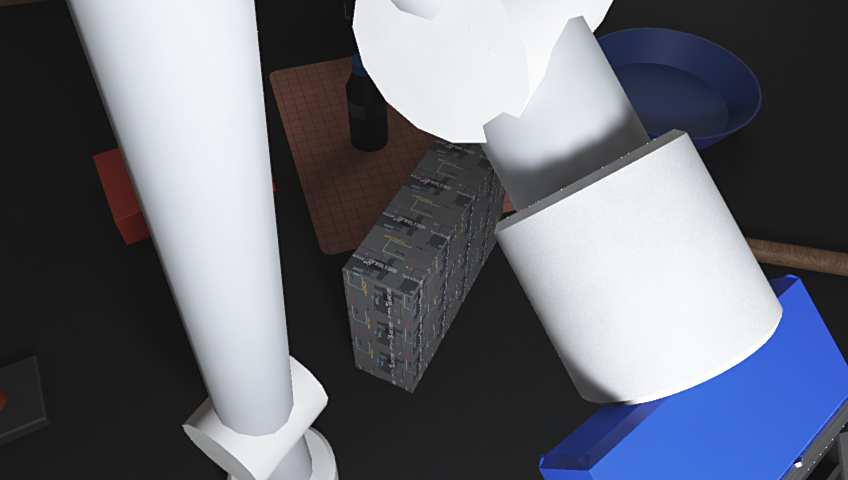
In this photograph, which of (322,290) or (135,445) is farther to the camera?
(322,290)

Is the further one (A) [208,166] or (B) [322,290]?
(B) [322,290]

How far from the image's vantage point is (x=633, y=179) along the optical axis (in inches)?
7.94

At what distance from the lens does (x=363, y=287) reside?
539mm

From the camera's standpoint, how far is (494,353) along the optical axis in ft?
2.198

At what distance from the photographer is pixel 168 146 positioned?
21.5cm

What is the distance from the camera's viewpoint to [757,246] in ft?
2.396

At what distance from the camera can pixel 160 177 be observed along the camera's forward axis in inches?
8.94

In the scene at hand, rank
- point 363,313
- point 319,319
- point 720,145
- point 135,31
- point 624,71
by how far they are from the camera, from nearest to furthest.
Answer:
point 135,31, point 363,313, point 319,319, point 720,145, point 624,71

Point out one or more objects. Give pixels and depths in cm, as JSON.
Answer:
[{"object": "bottle", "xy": [365, 109], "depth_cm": 80.1}]

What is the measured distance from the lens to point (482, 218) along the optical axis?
0.648 metres

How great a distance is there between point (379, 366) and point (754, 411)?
0.435 metres

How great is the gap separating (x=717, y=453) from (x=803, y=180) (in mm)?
735

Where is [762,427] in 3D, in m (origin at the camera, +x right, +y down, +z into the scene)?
(0.117, 0.065, 0.230)

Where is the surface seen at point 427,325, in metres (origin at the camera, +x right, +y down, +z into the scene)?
(0.003, 0.077, 0.597)

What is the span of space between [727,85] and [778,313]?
811 mm

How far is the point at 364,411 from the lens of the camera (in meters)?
0.629

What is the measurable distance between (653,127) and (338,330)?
0.504 metres
